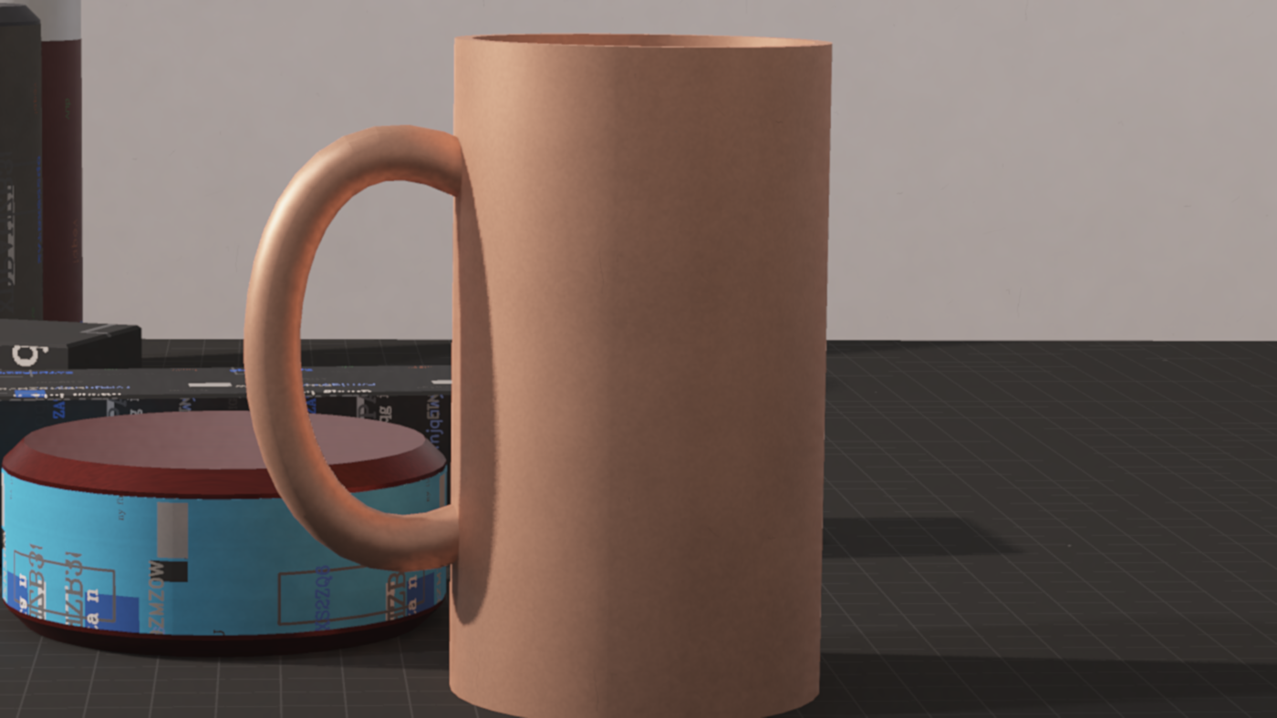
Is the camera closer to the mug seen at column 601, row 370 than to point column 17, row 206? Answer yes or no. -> yes
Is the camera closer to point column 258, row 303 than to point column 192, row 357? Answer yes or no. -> yes
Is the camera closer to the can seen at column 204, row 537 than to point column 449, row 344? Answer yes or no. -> yes
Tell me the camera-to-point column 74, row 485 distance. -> The camera is 65.8 cm from point column 74, row 485.
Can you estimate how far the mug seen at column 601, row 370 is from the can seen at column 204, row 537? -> Close to 9.4 cm.
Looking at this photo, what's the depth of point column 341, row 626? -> Its depth is about 66.2 cm.
